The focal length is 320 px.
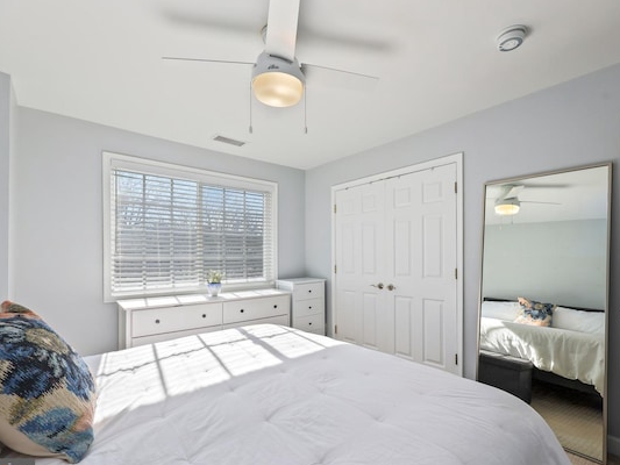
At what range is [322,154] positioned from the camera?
3.89 m

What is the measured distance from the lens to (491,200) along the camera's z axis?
102 inches

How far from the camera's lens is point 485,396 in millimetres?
1284

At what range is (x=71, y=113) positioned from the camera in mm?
2871

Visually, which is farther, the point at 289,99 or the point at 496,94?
the point at 496,94

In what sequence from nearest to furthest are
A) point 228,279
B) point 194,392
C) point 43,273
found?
1. point 194,392
2. point 43,273
3. point 228,279

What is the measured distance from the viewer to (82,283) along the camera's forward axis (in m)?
2.97

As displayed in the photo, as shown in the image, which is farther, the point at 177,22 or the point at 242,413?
the point at 177,22

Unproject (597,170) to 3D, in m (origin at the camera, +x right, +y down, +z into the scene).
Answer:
(1.92, -0.41, 2.05)

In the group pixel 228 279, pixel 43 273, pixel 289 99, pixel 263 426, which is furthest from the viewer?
pixel 228 279

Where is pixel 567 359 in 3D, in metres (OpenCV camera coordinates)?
(1.77, 0.87, 2.10)

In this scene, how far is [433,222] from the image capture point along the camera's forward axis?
3.01m

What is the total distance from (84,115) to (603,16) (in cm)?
370

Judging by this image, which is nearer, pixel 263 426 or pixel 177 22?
pixel 263 426

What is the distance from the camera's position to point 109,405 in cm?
128

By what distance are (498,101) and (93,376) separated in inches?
125

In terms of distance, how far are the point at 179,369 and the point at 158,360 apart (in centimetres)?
20

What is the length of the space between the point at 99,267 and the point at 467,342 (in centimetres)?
338

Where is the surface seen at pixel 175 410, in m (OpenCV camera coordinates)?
(-0.51, 0.68, 1.24)

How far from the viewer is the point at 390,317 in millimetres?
3367

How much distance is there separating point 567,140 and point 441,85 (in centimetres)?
97

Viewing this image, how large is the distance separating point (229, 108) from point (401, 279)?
2282 mm

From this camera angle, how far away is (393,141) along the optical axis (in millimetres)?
3411
